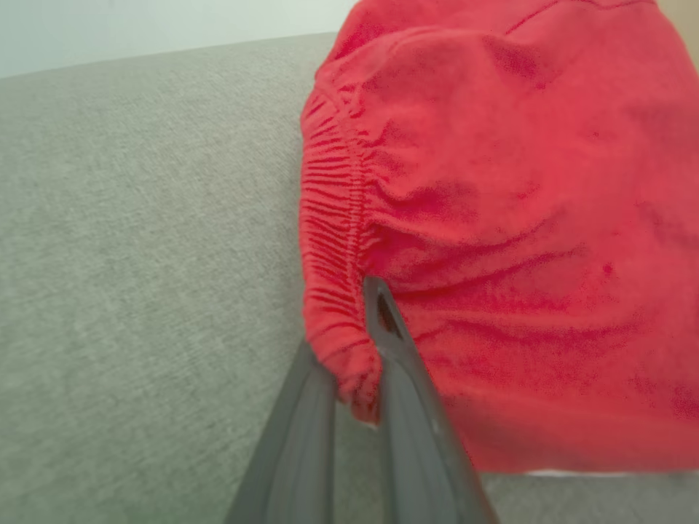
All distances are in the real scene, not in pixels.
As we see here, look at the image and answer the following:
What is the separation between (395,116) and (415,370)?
0.235 ft

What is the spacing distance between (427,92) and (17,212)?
0.15m

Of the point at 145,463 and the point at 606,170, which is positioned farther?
the point at 606,170

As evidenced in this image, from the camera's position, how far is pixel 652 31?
0.378 feet

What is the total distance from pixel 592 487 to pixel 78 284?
16.4 centimetres

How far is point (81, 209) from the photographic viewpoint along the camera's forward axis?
0.13 meters

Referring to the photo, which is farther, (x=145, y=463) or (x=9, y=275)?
(x=9, y=275)

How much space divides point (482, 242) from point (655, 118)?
0.08 m

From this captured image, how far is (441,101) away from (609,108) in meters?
0.06

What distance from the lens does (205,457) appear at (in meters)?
0.09

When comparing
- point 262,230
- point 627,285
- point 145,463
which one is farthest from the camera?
point 262,230

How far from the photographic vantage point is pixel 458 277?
99 mm

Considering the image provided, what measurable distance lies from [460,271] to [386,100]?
0.06m

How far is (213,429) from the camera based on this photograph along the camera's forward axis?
9.1 cm

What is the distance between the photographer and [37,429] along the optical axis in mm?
83

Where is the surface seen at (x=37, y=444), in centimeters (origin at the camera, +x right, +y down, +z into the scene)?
(-7.4, 4.4, 8.1)

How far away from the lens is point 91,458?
82 mm

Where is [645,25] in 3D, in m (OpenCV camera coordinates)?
(0.101, -0.081, 0.116)

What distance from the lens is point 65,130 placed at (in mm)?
165

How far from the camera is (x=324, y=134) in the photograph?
4.40 inches

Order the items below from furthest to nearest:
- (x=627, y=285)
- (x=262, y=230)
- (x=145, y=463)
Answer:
(x=262, y=230) → (x=627, y=285) → (x=145, y=463)

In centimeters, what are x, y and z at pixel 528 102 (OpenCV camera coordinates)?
(5.5, -4.9, 10.7)

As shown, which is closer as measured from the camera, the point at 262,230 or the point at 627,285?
the point at 627,285
